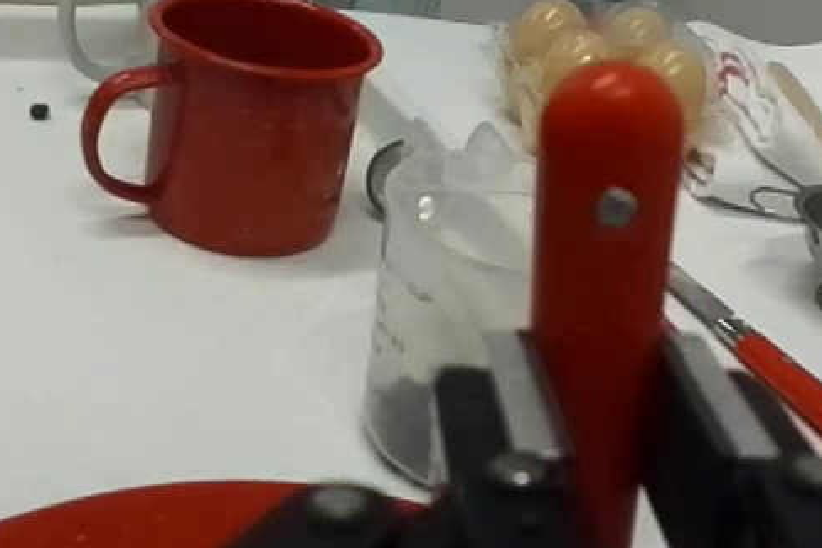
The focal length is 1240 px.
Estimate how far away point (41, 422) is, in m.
0.371
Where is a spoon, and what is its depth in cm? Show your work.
Pixel: (610, 233)
Opposite edges: (530, 308), (663, 314)
Apparent size = √((663 - 530)² + (314 - 308)²) = 133 px
Physical size ≈ 1.7 cm
Depth = focal length × physical size / apparent size = 1240 × 1.7 / 133 = 15.8 cm
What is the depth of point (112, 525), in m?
0.308
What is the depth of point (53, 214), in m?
0.478
